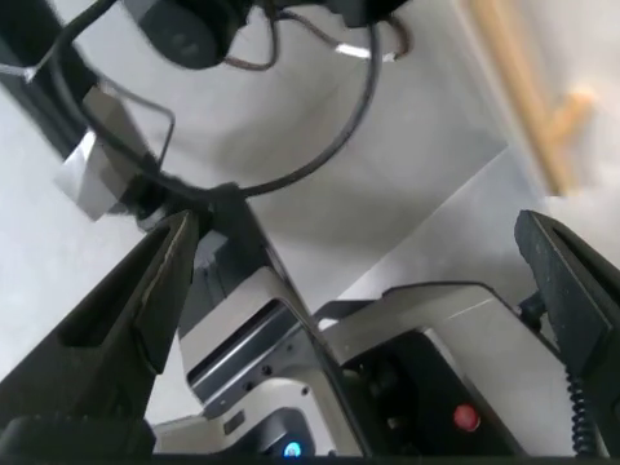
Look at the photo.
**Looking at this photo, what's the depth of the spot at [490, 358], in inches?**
26.7

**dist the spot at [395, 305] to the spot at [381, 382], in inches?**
5.9

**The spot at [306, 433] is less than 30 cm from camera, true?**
No

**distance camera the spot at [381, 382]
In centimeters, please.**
78.0

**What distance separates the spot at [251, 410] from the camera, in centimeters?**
65.0

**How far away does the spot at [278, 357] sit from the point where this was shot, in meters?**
0.679

